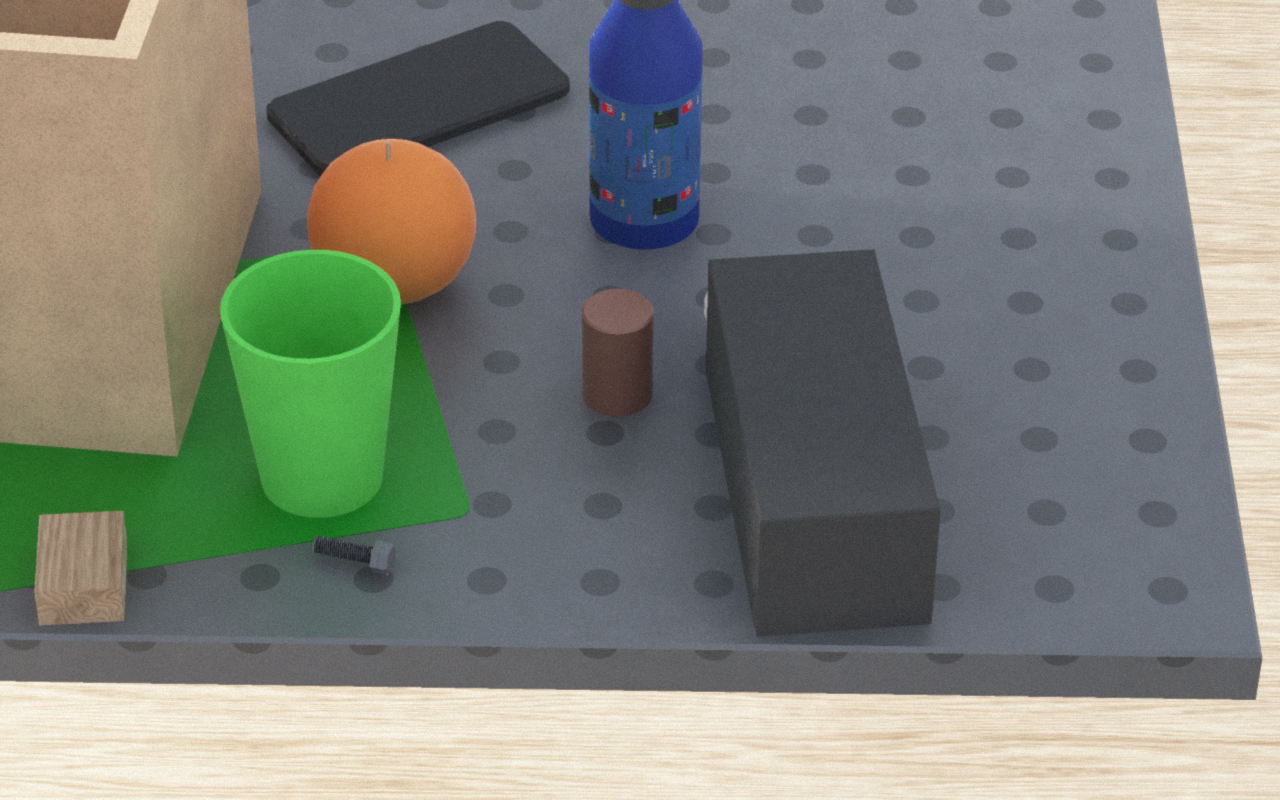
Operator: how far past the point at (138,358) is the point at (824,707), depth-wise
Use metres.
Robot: 1.18 m
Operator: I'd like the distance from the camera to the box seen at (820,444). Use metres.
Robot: 1.58 m
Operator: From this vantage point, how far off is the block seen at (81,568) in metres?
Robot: 1.58 m
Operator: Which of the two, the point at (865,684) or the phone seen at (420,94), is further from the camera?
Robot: the phone seen at (420,94)
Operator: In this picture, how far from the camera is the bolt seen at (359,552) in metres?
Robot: 1.61 m
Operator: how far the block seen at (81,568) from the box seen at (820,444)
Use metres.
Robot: 0.32 m
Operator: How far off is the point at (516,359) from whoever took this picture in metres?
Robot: 1.72 m
